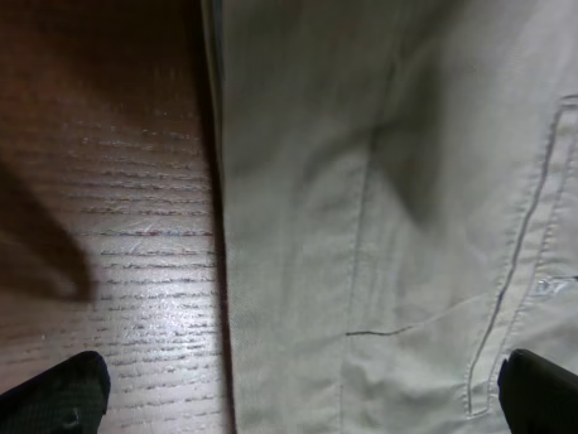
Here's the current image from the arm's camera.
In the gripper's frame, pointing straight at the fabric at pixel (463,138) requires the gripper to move up.
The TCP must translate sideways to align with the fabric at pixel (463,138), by 5 centimetres to the right.
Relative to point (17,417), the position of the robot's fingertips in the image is higher.
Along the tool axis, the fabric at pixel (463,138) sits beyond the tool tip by 5 centimetres.
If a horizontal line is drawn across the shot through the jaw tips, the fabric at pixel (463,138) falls above it.
